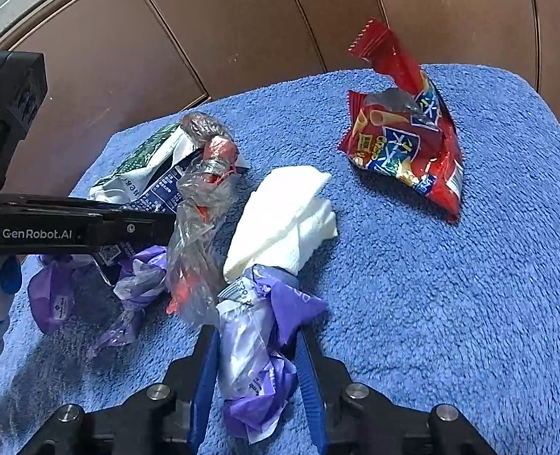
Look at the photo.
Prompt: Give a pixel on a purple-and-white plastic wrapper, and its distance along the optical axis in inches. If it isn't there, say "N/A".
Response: (x=257, y=358), 4.0 inches

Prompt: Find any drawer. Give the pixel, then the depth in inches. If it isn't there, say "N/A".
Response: N/A

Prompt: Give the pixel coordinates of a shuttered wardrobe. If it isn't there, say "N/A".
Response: N/A

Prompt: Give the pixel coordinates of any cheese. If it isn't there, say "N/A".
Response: N/A

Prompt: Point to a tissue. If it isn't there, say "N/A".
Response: (x=286, y=220)

